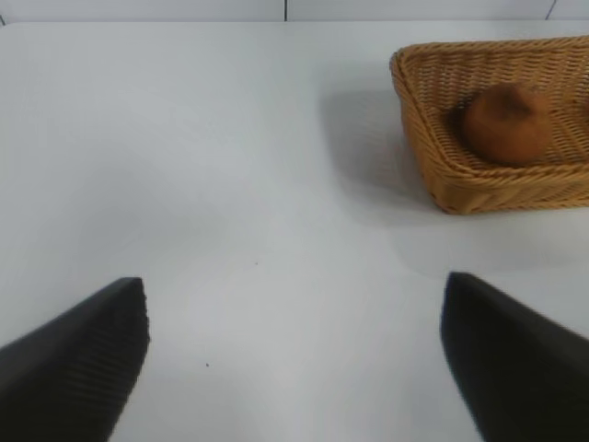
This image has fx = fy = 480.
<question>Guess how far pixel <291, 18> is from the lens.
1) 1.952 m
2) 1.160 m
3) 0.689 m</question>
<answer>3)</answer>
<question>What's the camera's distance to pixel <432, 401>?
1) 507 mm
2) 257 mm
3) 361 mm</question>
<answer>3)</answer>
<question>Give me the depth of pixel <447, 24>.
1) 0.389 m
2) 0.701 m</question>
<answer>2)</answer>
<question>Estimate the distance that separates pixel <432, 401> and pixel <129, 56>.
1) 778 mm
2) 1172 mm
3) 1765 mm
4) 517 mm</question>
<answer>4)</answer>
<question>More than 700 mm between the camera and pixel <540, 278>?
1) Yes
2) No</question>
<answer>2)</answer>
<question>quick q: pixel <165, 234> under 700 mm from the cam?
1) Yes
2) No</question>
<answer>1)</answer>
